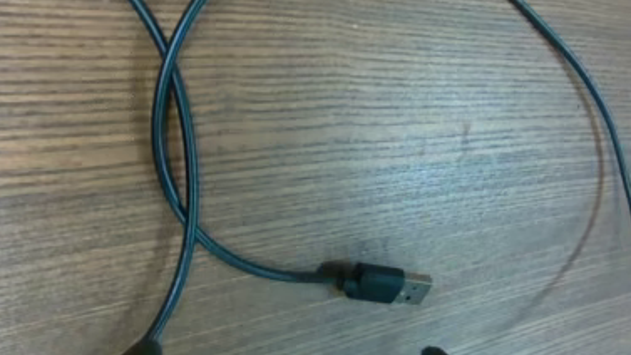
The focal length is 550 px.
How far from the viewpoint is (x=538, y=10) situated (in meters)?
0.240

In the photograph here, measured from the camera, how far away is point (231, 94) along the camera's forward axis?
0.551ft

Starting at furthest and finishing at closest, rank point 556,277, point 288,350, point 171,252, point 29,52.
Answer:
point 556,277 → point 288,350 → point 171,252 → point 29,52

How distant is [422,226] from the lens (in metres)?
0.214

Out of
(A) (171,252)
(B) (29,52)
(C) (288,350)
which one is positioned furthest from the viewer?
(C) (288,350)

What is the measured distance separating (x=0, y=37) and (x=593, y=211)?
26.3 centimetres

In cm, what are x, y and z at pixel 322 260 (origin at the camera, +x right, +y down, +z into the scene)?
(0.2, 2.9, 19.0)

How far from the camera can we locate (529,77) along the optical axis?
0.789 feet

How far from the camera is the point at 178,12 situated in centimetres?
15.7

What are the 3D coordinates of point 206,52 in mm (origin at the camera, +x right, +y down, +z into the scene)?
(-33, -38, 163)

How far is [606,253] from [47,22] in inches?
10.77

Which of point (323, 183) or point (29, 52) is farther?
point (323, 183)

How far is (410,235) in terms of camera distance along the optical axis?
211 mm

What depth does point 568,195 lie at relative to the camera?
0.857 ft

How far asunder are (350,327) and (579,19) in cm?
17.8

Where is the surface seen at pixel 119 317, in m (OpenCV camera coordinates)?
(-0.057, 0.040, 0.155)

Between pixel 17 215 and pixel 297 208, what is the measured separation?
0.084 meters

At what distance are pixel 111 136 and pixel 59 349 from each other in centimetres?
6.1

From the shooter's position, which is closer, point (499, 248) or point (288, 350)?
point (288, 350)

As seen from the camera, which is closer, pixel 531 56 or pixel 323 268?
pixel 323 268

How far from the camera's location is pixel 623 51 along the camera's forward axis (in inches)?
10.86

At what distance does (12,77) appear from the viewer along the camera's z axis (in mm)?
136

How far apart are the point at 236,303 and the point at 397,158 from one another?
0.080 m
